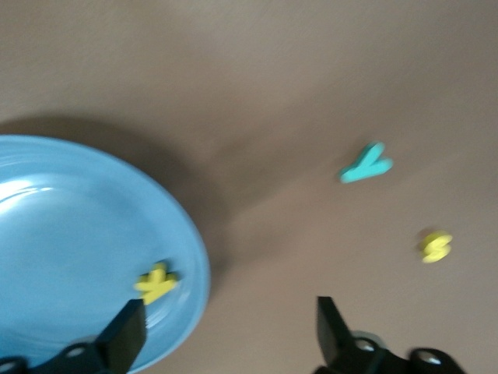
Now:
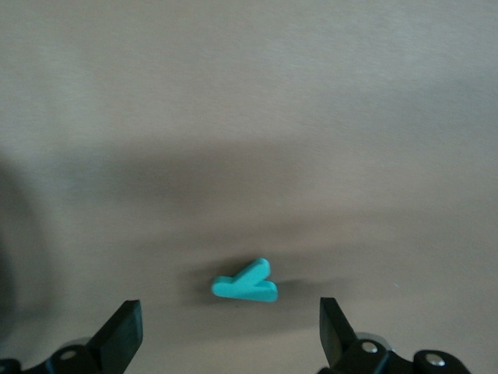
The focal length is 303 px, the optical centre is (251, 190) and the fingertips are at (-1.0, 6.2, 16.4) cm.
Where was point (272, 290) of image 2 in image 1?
[386, 162]
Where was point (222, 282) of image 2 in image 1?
[349, 170]
